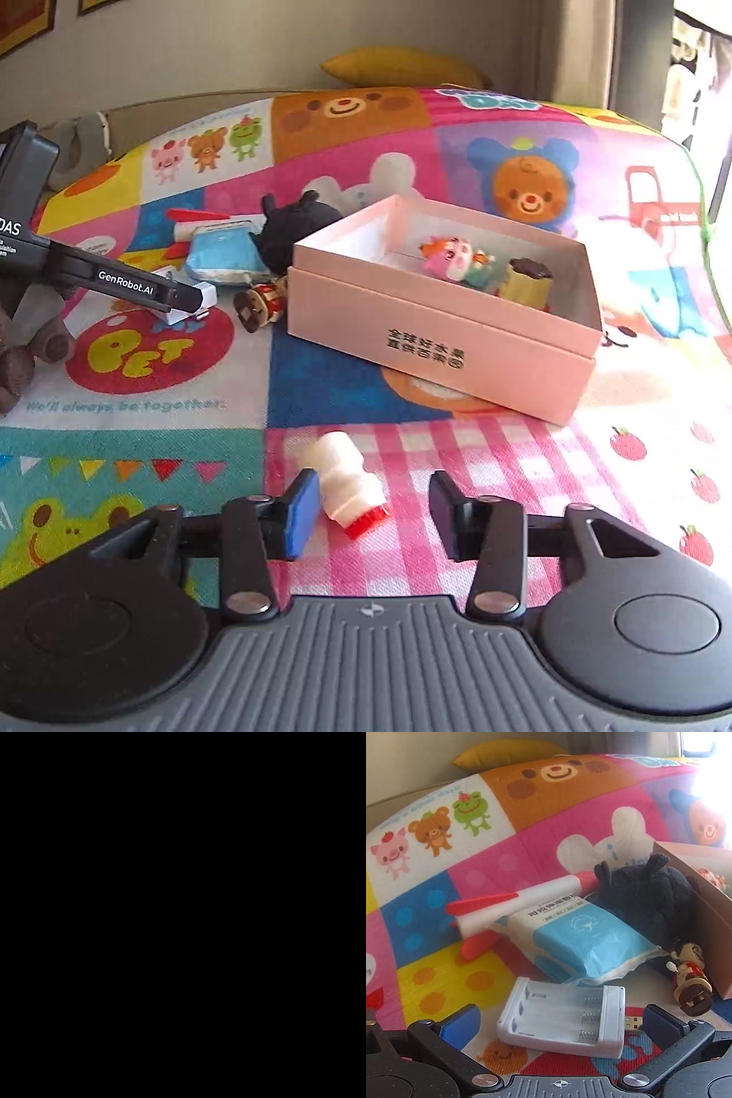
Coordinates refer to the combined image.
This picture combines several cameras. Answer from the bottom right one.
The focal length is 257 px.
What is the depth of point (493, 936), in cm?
23.6
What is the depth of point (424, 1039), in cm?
7.8
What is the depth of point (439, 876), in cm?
27.2
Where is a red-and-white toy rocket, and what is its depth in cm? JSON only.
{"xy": [522, 899], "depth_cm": 24.2}
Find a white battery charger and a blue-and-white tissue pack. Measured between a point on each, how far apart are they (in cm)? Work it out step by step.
White battery charger: pixel (563, 1019), depth ≈ 15.7 cm
Blue-and-white tissue pack: pixel (580, 937), depth ≈ 17.0 cm
Difference across the image ≈ 5.3 cm
Depth difference = 17.0 - 15.7 = 1.3 cm
Total distance = √(difference across the image² + depth difference²) = √(5.3² + 1.3²) = 5.5 cm
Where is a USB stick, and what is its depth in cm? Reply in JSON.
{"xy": [635, 1021], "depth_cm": 16.3}
